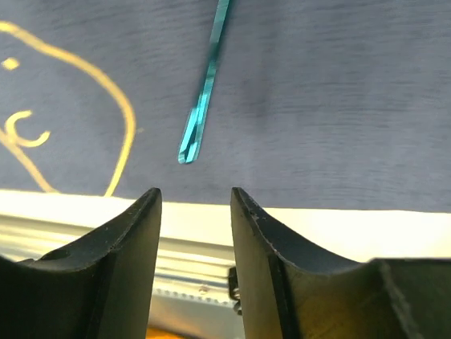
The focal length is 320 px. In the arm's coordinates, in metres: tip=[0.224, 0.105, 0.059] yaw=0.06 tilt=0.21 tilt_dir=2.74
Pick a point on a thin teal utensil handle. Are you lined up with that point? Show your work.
Thin teal utensil handle: at (192, 133)
Spot straight below the gripper: (211, 129)
Error right in the image ≈ -0.010 m
Error up in the image ≈ -0.005 m
Image right, in the arm's axes = (cos(yaw), sin(yaw)) = (cos(0.06), sin(0.06)) = (0.998, 0.060)
Image up, in the arm's axes = (-sin(yaw), cos(yaw)) = (-0.060, 0.998)
Move = error right * image right + error up * image up = -0.010 * (0.998, 0.060) + (-0.005) * (-0.060, 0.998) = (-0.010, -0.006) m
New position = tip + move = (0.224, 0.105) + (-0.010, -0.006) = (0.214, 0.099) m
Distance to move = sqrt((-0.010)^2 + (-0.006)^2) = 0.012 m
Lined up (within 0.02 m)? 0.012 < 0.02, so yes
